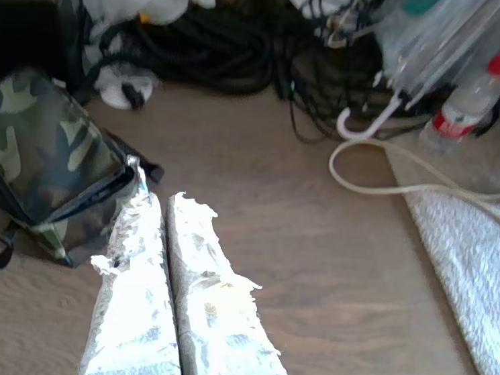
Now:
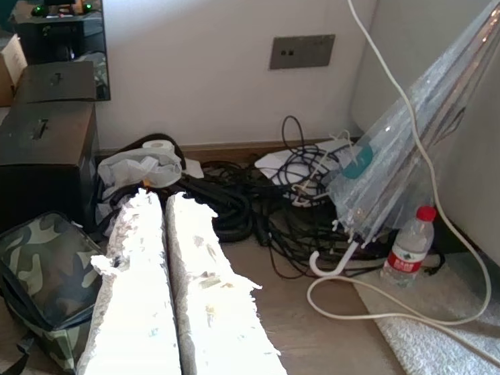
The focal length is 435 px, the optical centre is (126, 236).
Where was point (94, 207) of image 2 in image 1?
[81, 52]
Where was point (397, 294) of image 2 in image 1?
[434, 160]
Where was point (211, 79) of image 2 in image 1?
out of view
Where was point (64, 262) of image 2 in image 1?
[45, 138]
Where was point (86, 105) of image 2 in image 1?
out of view
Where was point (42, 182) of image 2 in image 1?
[10, 25]
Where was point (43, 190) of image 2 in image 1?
[14, 35]
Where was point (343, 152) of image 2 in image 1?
out of view
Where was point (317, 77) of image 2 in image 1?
out of view
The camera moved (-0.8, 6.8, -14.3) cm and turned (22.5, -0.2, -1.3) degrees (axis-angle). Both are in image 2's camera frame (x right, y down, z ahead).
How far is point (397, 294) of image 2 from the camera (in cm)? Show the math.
In image 1: (434, 160)
Lens distortion: small
Without the rotation = (434, 160) rotated by (-22.5, 0.2, 1.3) degrees = (440, 340)
Shift in y = 340 − 294 = 46 px
Pixels from centre = 340 − 236 = 104 px
Depth = (focal length × move down − pixels from centre × move ahead) / shift = (435 × 6.8 − 104 × (-14.3)) / 46 = (2958 − (-1487.2)) / 46 = 4445.2 / 46 = 96.6 cm
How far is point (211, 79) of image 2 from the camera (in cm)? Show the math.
In image 1: out of view, so can't triangulate
Depth ≈ 129.4 cm
